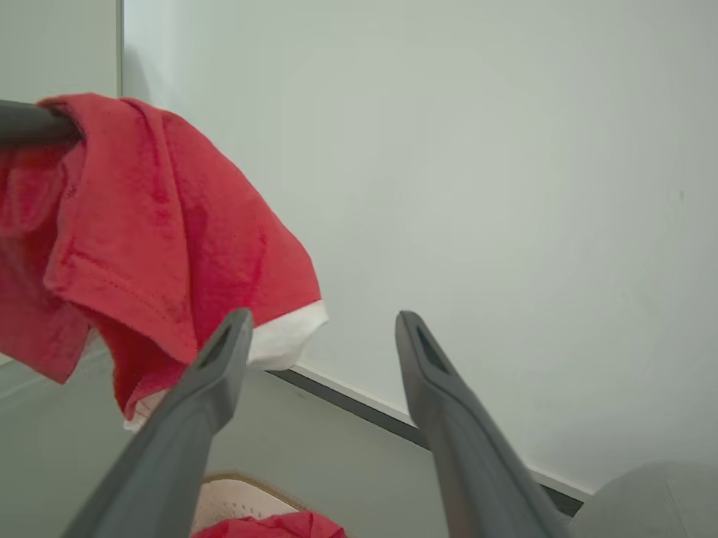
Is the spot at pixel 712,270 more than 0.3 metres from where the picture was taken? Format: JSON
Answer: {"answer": true}
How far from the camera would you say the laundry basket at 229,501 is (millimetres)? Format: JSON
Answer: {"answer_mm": 465}
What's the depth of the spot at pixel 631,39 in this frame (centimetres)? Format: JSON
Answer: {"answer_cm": 52.2}
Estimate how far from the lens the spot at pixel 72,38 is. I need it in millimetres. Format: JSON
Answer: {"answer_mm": 674}
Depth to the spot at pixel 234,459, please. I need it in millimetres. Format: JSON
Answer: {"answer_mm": 664}
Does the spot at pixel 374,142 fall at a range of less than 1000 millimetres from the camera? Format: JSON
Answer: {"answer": true}
